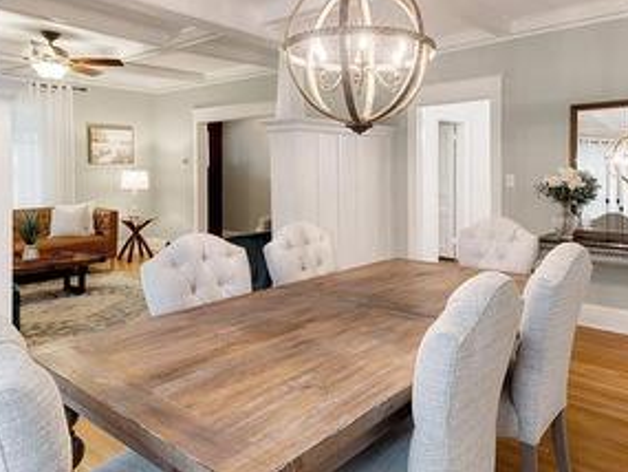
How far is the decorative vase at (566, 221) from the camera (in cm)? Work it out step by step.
Edge pixels: (571, 206), (565, 241)
Actual size ~ 27.9 cm
Apparent size = sqrt((571 - 565)**2 + (241 - 206)**2) = 36 px
Focal length ~ 490 px
Depth = focal length * actual size / apparent size = 490 * 27.9 / 36 = 379.8 cm
